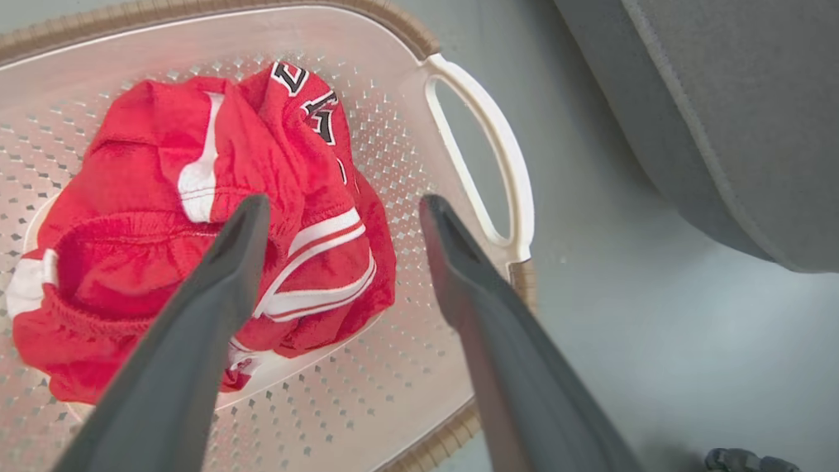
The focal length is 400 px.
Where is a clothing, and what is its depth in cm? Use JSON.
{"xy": [145, 140], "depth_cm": 21.4}
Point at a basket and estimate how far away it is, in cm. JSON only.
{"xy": [161, 3], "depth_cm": 18.3}
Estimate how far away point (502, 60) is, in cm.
41.3
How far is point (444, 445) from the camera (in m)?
0.17
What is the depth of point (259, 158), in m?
0.20
